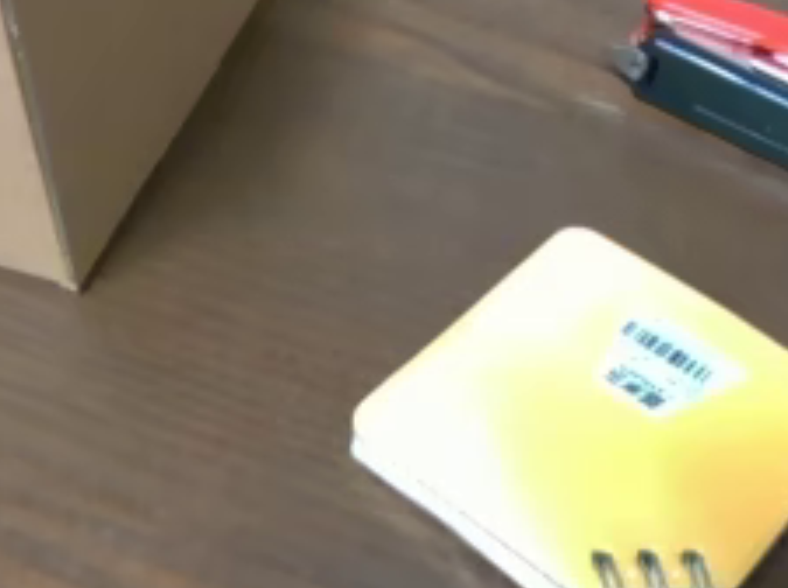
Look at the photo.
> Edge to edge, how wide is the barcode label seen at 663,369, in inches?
0.8
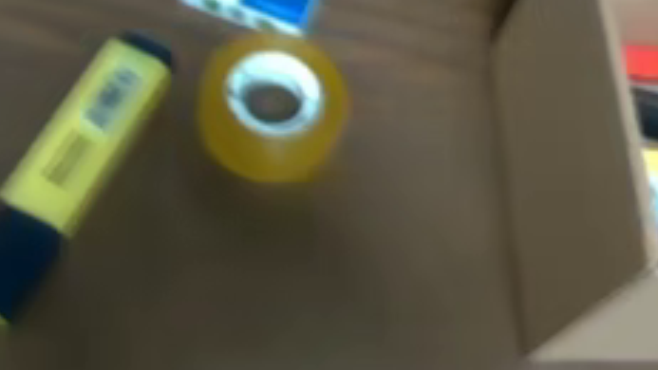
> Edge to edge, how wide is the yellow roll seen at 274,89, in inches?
2.2
